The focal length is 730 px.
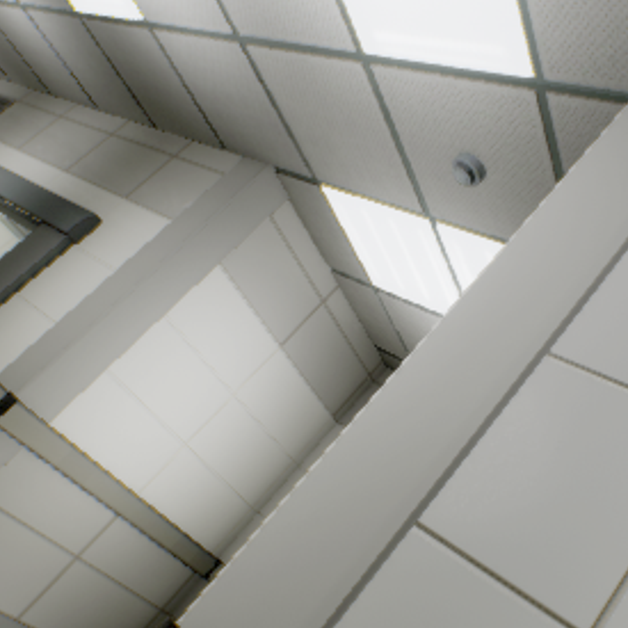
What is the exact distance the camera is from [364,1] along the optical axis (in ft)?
10.3

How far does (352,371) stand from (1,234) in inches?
231

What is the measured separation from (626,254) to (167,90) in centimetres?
434

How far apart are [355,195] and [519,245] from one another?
275 centimetres

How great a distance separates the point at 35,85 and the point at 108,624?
17.0ft

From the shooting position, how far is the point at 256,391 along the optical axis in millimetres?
5737

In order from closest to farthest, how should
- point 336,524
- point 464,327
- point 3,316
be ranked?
point 336,524 < point 464,327 < point 3,316

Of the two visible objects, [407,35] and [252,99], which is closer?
[407,35]

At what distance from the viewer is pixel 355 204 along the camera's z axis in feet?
15.2

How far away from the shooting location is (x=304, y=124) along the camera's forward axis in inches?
171

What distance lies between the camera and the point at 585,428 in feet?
4.84

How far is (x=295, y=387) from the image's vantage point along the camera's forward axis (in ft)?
19.6

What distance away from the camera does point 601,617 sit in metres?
1.22

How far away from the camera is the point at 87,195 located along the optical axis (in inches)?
235

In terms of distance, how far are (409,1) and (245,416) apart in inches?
141

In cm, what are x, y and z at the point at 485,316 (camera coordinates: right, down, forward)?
(43, 1, 177)

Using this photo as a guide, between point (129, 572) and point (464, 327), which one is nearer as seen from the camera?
point (464, 327)

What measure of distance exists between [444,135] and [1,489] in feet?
11.0

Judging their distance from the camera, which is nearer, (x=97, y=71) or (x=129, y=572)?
(x=129, y=572)

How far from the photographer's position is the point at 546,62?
261cm

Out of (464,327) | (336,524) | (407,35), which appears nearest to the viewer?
(336,524)

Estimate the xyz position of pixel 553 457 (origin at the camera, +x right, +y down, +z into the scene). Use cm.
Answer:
(51, 30, 146)

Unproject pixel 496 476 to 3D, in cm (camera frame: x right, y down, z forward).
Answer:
(39, 34, 150)
